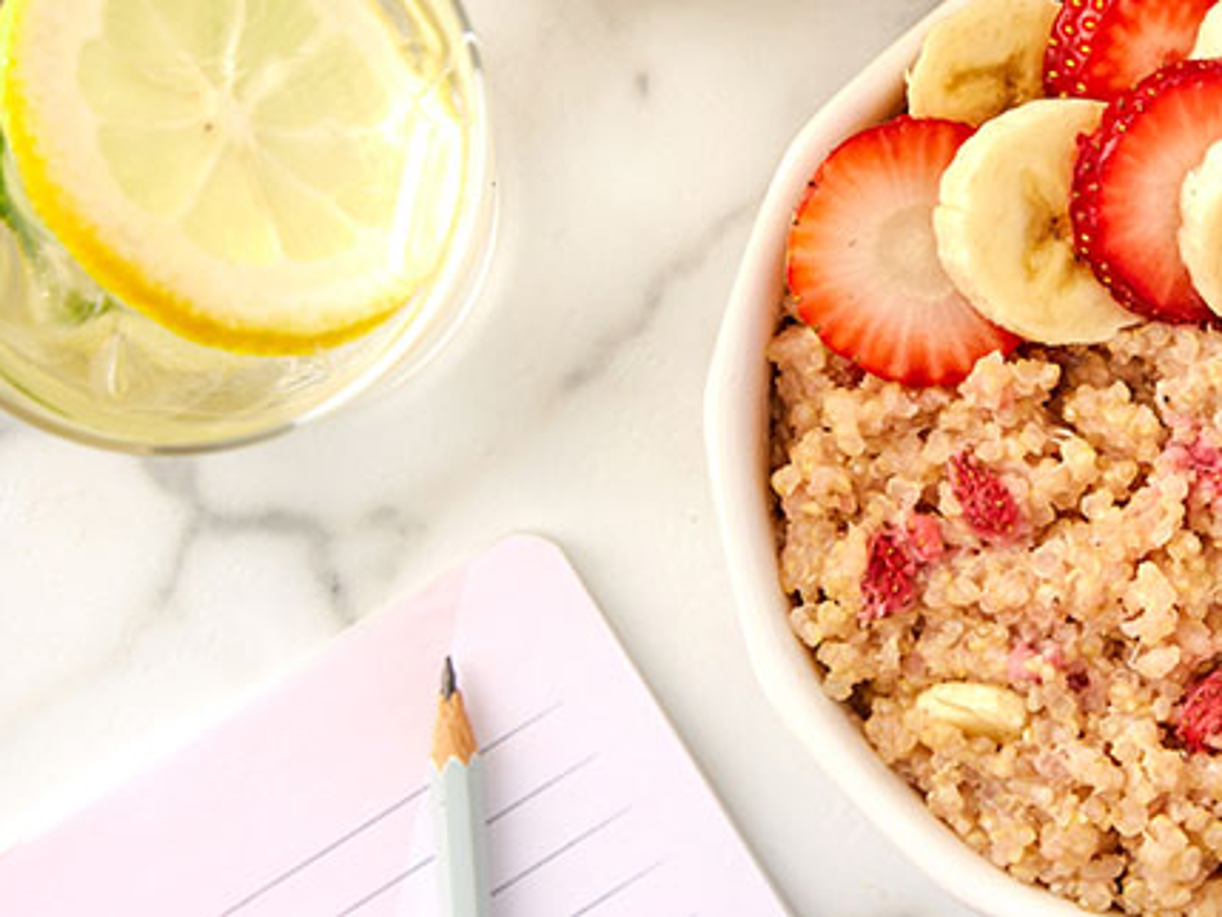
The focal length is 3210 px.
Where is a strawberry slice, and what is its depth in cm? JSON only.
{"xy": [887, 257], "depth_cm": 43.2}
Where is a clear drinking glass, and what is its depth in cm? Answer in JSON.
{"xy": [18, 252], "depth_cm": 45.5}
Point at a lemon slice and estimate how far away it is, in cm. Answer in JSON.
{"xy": [223, 123], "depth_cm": 44.9}
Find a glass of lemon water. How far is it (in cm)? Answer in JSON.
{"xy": [175, 138], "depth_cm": 44.6}
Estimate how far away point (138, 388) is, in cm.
45.9
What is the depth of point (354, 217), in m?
0.455
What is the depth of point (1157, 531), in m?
0.418
